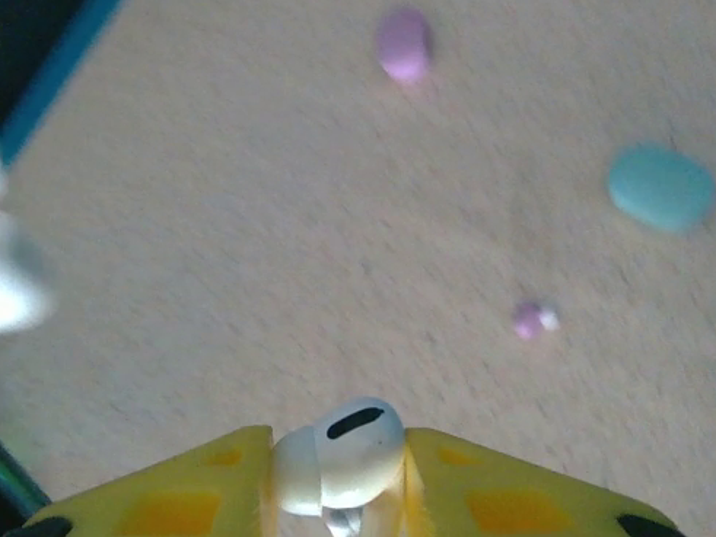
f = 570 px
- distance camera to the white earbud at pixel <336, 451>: 3.3 in
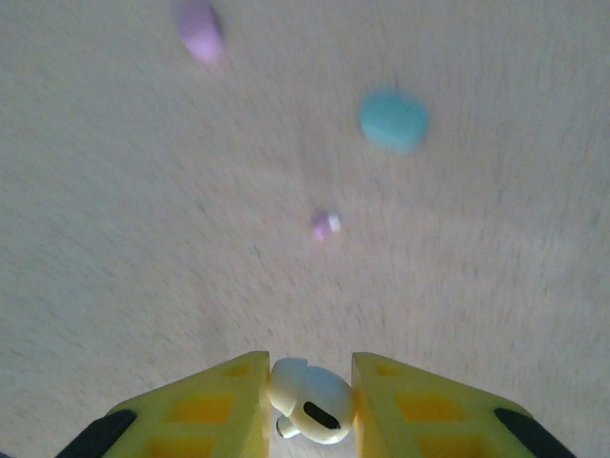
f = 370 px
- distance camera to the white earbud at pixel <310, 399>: 3.2 in
